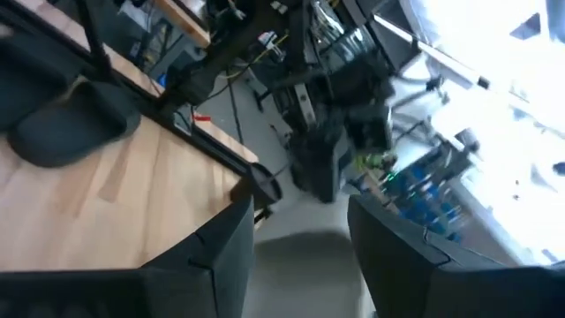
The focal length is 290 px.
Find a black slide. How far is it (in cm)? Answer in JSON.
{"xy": [77, 124], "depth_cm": 46.7}
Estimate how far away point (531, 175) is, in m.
3.995
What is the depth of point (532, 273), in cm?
3.8
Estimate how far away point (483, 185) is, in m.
4.298
